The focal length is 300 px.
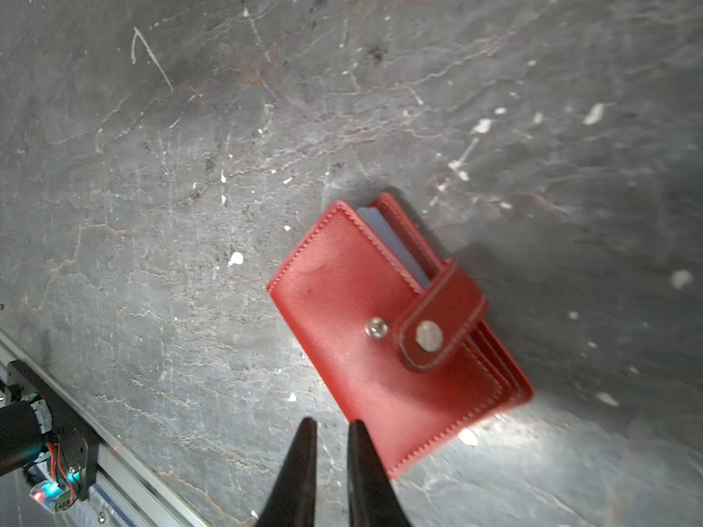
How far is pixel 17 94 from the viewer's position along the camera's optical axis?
317mm

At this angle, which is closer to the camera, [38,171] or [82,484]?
[82,484]

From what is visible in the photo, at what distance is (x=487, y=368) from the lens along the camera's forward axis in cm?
12.0

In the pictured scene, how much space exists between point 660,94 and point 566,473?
0.138m

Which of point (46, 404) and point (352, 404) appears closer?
point (352, 404)

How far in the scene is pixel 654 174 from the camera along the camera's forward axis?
11.2cm

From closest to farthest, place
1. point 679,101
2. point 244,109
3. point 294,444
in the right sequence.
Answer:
point 294,444, point 679,101, point 244,109

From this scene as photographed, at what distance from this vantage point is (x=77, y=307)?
0.939 ft

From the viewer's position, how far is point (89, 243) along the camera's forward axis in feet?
0.881

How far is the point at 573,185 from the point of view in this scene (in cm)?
12.1

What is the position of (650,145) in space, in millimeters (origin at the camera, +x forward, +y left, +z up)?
(112, -105, 39)

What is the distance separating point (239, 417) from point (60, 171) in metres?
0.301

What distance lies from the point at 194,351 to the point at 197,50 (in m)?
0.199

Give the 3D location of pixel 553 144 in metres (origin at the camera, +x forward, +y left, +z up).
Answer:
(0.123, -0.079, 0.044)

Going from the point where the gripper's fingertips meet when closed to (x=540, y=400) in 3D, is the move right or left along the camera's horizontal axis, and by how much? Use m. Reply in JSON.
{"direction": "right", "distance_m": 0.086}

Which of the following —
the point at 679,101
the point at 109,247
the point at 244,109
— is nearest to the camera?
the point at 679,101

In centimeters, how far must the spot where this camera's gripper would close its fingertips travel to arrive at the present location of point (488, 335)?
7.8

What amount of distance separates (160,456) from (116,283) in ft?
0.476

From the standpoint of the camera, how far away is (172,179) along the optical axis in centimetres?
21.3

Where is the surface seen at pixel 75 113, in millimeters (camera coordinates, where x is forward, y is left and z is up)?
(267, 264, 134)

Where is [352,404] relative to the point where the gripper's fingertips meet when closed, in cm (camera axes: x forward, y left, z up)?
(4.8, -0.7, -1.3)

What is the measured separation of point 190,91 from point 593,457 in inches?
11.42

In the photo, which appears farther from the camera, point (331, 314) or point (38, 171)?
point (38, 171)

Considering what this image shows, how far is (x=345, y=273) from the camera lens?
0.136m

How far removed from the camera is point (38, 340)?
0.331 meters

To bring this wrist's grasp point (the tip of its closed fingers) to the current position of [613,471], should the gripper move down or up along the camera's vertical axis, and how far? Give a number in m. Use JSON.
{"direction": "down", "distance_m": 0.025}

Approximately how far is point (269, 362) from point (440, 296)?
0.120 meters
